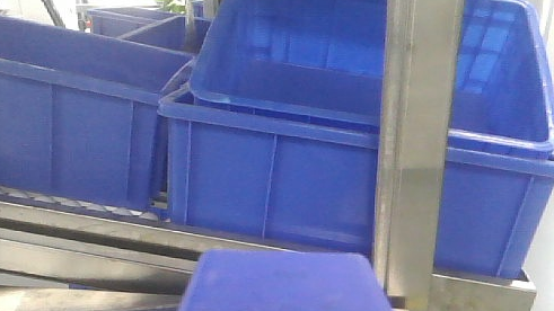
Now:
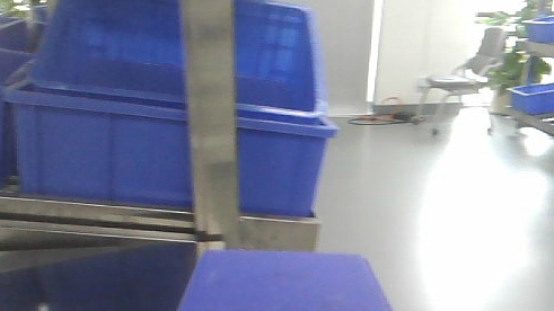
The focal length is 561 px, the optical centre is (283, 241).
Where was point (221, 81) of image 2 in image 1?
[434, 102]
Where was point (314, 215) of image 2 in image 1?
[525, 278]
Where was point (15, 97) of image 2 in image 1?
[172, 111]
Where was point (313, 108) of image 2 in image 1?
[543, 137]
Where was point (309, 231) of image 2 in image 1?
[520, 301]
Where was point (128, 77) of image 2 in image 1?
[293, 84]
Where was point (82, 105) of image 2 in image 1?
[248, 123]
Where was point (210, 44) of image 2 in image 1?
[426, 51]
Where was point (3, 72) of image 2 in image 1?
[159, 76]
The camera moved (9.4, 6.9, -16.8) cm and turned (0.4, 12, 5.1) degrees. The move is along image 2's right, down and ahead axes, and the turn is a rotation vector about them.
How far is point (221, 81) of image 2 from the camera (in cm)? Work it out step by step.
Same point in image 1: (434, 102)
Lens distortion: small
Corrected for the turn = (434, 102) rotated by (-0.4, -12, -5.1) degrees = (301, 103)
Parallax in x = 301 - 221 = 80 px
Pixels from centre = 301 - 283 = 18 px
Depth = (focal length × move right - pixels from centre × move ahead) / parallax = (561 × 9.4 - 18 × (-16.8)) / 80 = (5273.4 - (-302.4)) / 80 = 5575.8 / 80 = 69.7 cm
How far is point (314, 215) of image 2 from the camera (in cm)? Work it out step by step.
Same point in image 1: (525, 278)
Lens distortion: small
Corrected for the turn = (525, 278) rotated by (-0.4, -12, -5.1) degrees = (398, 264)
Parallax in x = 398 - 314 = 84 px
Pixels from centre = 398 - 283 = 115 px
Depth = (focal length × move right - pixels from centre × move ahead) / parallax = (561 × 9.4 - 115 × (-16.8)) / 84 = (5273.4 - (-1932)) / 84 = 7205.4 / 84 = 85.8 cm
